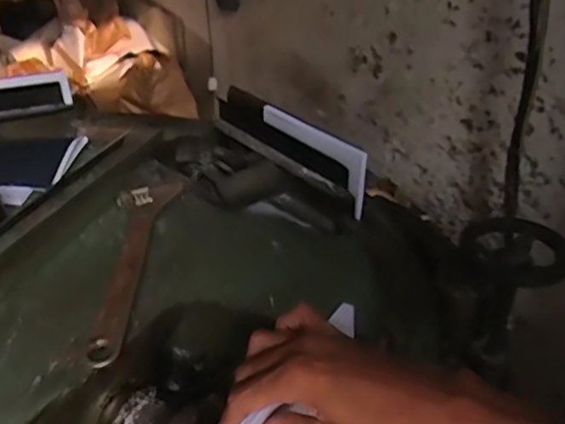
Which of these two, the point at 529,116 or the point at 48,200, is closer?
the point at 48,200

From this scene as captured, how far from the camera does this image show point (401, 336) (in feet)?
2.29

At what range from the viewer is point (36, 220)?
747 millimetres

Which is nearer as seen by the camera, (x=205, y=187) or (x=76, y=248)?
(x=76, y=248)

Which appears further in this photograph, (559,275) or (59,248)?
(59,248)

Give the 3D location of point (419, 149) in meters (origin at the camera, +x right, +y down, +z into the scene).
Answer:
(0.365, -0.165, 1.627)

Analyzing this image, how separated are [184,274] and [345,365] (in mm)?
401

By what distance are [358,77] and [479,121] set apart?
1.507ft

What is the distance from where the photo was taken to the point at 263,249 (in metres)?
0.79

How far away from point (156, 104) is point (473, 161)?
4.857ft

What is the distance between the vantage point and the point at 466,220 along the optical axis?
1.53 m

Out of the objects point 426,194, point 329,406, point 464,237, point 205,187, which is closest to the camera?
point 329,406

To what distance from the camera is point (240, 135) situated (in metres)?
1.13

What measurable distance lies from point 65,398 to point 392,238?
52.3 cm

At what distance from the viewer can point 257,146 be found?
1089 mm

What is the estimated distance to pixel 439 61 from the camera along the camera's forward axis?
4.786 ft

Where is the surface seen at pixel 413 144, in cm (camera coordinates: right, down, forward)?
(35.3, -18.1, 164.6)

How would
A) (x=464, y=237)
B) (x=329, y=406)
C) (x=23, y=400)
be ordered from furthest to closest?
(x=464, y=237)
(x=23, y=400)
(x=329, y=406)

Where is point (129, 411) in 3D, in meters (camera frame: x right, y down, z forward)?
(-0.149, 0.195, 0.595)

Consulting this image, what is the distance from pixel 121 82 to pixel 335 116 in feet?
3.90

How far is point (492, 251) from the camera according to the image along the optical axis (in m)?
0.72

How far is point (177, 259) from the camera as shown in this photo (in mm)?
736

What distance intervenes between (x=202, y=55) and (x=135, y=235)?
7.053 feet
